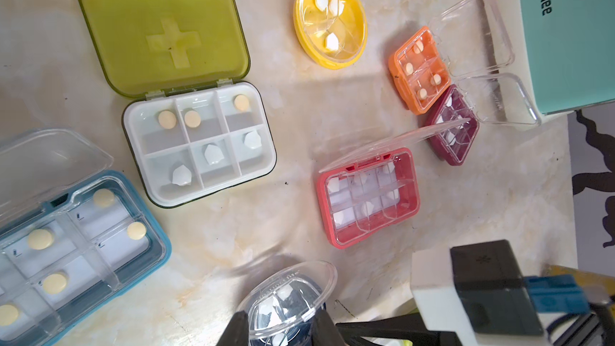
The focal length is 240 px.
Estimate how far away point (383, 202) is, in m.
0.248
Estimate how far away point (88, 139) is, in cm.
15.4
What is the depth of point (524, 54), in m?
0.299
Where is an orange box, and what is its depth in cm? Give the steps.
Position in the image: (426, 62)
Edges: (406, 42), (432, 104)
Apparent span = sqrt((432 - 406)^2 + (104 - 42)^2) = 67 px
Actual span: about 6.7 cm
Depth = focal length * actual span / apparent span = 240 * 6.7 / 67 = 24.0 cm
